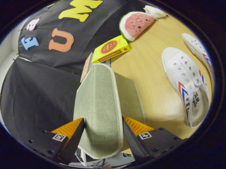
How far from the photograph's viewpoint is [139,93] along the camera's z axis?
274 millimetres

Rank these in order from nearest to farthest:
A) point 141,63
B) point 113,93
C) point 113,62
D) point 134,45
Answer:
point 113,93, point 141,63, point 134,45, point 113,62

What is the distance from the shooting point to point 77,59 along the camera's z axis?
777 mm

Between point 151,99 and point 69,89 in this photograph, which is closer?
point 151,99

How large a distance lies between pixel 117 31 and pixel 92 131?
0.771m

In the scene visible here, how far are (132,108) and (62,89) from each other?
0.876 meters

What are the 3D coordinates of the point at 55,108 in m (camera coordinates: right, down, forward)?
(-0.659, 0.331, 0.656)

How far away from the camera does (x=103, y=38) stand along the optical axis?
58.8 cm

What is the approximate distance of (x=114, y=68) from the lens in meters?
0.470

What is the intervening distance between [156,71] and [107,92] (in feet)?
0.667

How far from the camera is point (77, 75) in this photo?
0.920 m

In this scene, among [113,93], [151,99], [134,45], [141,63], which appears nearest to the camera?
[113,93]

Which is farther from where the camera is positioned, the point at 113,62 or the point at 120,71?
the point at 113,62

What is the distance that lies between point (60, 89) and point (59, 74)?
0.224m

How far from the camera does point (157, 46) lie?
0.798 ft

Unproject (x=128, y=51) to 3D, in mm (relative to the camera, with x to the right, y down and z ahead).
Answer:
(97, -225, 409)

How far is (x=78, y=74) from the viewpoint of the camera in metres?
0.937

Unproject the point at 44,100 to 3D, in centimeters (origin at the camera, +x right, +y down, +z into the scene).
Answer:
(-80.1, 21.6, 59.7)

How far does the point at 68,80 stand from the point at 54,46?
0.532 meters

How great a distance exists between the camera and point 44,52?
23.01 inches

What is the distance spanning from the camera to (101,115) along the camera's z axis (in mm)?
113

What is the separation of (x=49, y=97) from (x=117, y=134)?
0.934 metres

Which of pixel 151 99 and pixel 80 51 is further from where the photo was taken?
pixel 80 51
